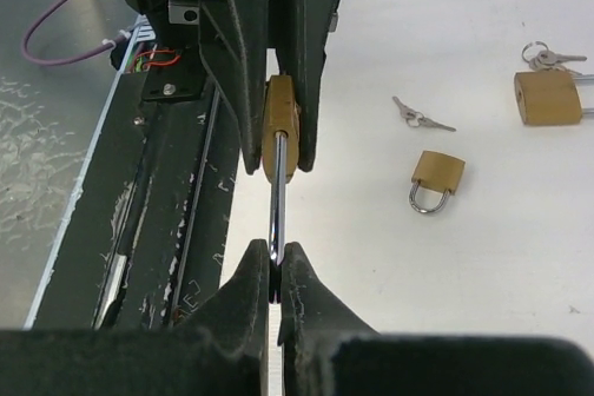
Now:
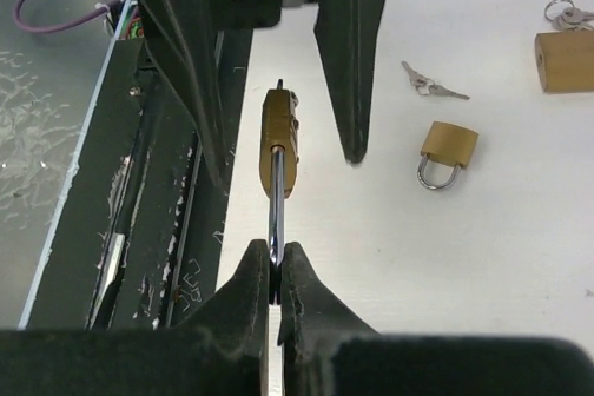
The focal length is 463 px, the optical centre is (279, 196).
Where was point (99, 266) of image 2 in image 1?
[101, 286]
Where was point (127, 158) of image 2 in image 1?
[131, 183]
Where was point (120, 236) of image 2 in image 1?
[122, 257]
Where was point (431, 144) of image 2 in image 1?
[422, 171]
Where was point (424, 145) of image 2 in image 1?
[415, 172]
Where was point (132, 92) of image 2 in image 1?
[136, 121]
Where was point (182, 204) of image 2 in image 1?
[183, 227]
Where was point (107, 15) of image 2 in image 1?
[113, 51]
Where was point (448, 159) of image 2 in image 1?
[437, 185]
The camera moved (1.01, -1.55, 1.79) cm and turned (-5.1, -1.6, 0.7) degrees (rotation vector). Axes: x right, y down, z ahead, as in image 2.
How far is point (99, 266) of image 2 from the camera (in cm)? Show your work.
In image 1: (101, 286)
Lens distortion: small
Without the rotation = (101, 286) rotated by (5.1, 1.6, -0.7) degrees = (119, 245)
Shift in y = 245 - 266 = -21 px
Pixels from centre = 245 - 196 = 49 px
Depth = (focal length × move down - pixels from centre × move ahead) / shift = (463 × (-1.55) - 49 × 1.79) / (-21) = (-717.65 - 87.71) / (-21) = -805.36 / (-21) = 38.4 cm
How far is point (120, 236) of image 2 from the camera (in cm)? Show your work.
In image 1: (122, 257)
Lens distortion: small
Without the rotation = (122, 257) rotated by (5.1, 1.6, -0.7) degrees = (138, 217)
Shift in y = 217 - 236 = -19 px
Pixels from centre = 217 - 196 = 21 px
Depth = (focal length × move down - pixels from centre × move ahead) / shift = (463 × (-1.55) - 21 × 1.79) / (-19) = (-717.65 - 37.59) / (-19) = -755.24 / (-19) = 39.7 cm
